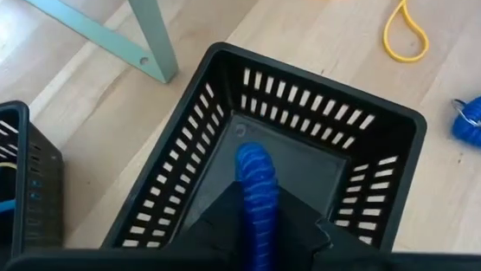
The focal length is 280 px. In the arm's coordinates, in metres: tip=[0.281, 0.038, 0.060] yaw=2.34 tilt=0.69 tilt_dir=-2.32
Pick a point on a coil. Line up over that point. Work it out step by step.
Coil: at (253, 204)
Spot straight below the gripper: (251, 194)
Offset right in the picture ~ 0.000 m
Offset up in the picture ~ -0.007 m
Picture right, in the arm's axes = (cos(yaw), sin(yaw)) = (cos(2.34), sin(2.34)) = (-0.696, 0.718)
Picture up, in the arm's axes = (-sin(yaw), cos(yaw)) = (-0.718, -0.696)
Move = offset right * picture right + offset up * picture up = 0.000 * (-0.696, 0.718) + (-0.007) * (-0.718, -0.696) = (0.005, 0.005) m
New position = tip + move = (0.281, 0.038) + (0.005, 0.005) = (0.286, 0.043) m
Length of the move = sqrt(0.005**2 + 0.005**2) = 0.007 m
Lined up to begin with (within 0.02 m)? 0.007 < 0.02, so yes
